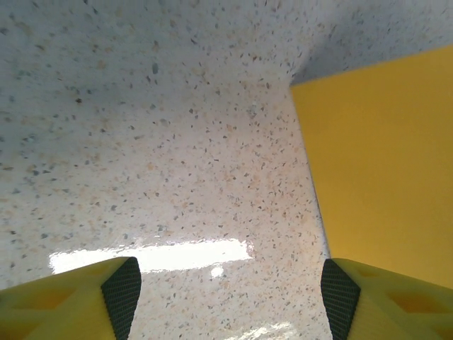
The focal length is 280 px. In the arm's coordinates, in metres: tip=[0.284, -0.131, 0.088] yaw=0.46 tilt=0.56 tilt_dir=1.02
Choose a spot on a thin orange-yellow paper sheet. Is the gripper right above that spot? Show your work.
Thin orange-yellow paper sheet: at (376, 123)
Spot straight below the gripper: (168, 205)
Gap right in the image ≈ 0.103 m
Gap up in the image ≈ 0.047 m
Image right, in the arm's axes = (cos(yaw), sin(yaw)) = (cos(0.46), sin(0.46)) = (0.896, 0.444)
Image up, in the arm's axes = (-sin(yaw), cos(yaw)) = (-0.444, 0.896)
Move = gap right × image right + gap up × image up = 0.103 × (0.896, 0.444) + 0.047 × (-0.444, 0.896) = (0.071, 0.088) m
Target = tip + move = (0.284, -0.131) + (0.071, 0.088) = (0.355, -0.043) m
Length of the move = √(0.071² + 0.088²) = 0.113 m
Lined up (within 0.02 m)? 0.113 ≥ 0.02, so no
